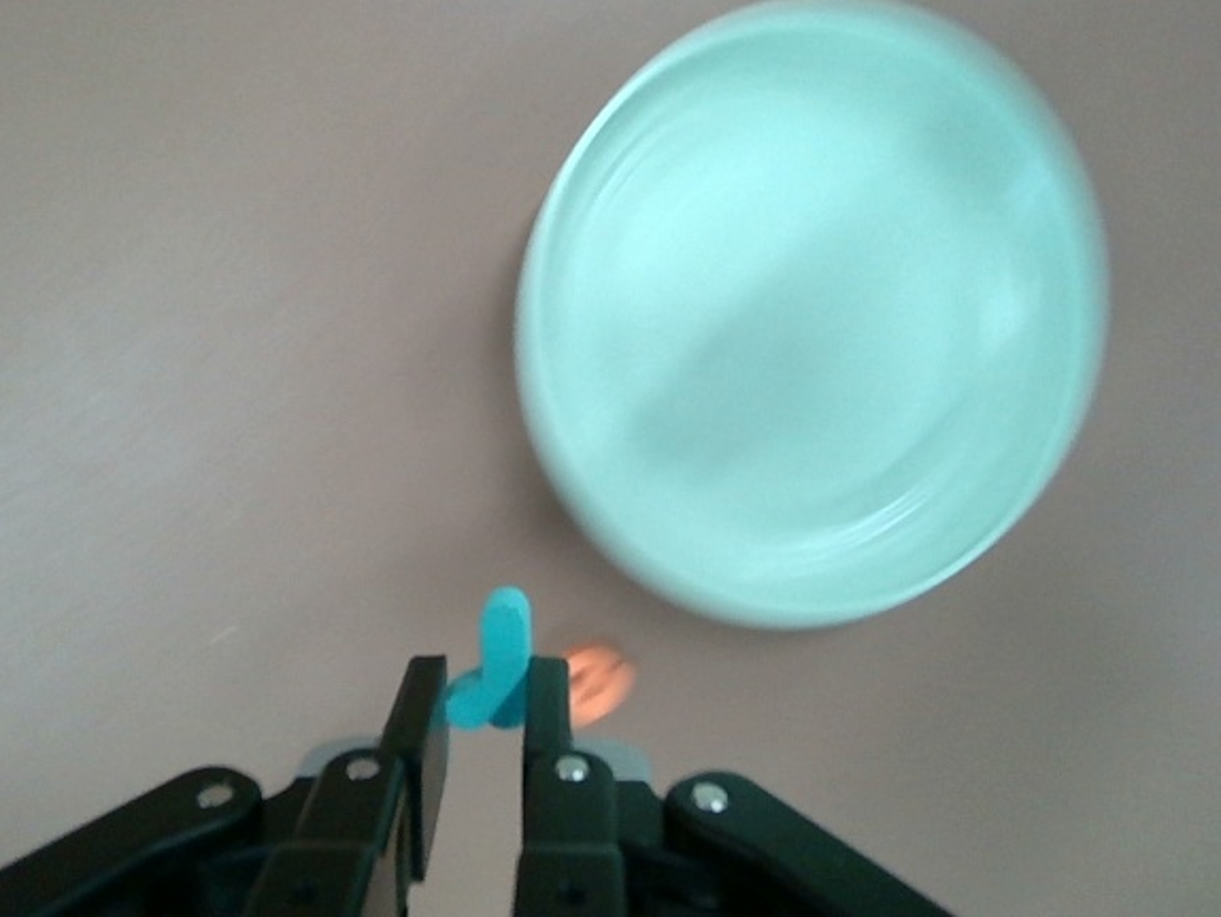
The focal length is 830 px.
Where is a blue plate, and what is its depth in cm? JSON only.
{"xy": [811, 301], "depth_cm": 28.8}
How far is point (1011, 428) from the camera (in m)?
0.293
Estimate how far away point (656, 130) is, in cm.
26.8
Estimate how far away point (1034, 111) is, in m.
0.297
